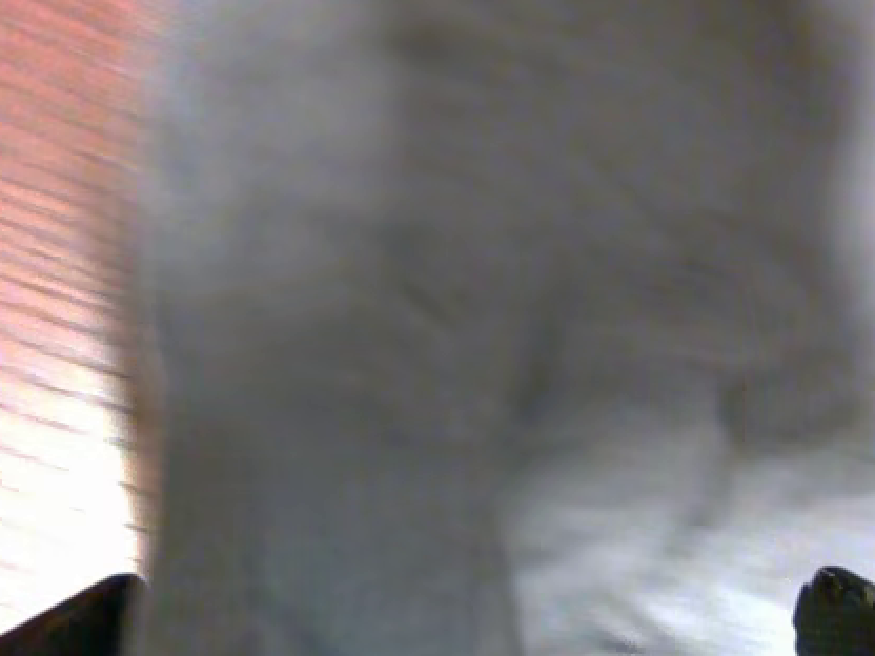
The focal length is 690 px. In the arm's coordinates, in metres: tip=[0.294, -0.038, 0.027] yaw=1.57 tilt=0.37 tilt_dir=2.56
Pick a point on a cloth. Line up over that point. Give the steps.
Cloth: pixel (432, 366)
Spot straight below the gripper: (430, 508)
Error right in the image ≈ 0.000 m
Error up in the image ≈ 0.029 m
Image right, in the arm's axes = (cos(yaw), sin(yaw)) = (cos(1.57), sin(1.57)) = (0.001, 1.000)
Image up, in the arm's axes = (-sin(yaw), cos(yaw)) = (-1.000, 0.001)
Move = error right * image right + error up * image up = 0.000 * (0.001, 1.000) + 0.029 * (-1.000, 0.001) = (-0.029, 0.000) m
New position = tip + move = (0.294, -0.038) + (-0.029, 0.000) = (0.265, -0.038) m
Length of the move = sqrt((-0.029)^2 + 0.000^2) = 0.029 m
Lined up to begin with (within 0.02 m)? 0.029 >= 0.02, so no
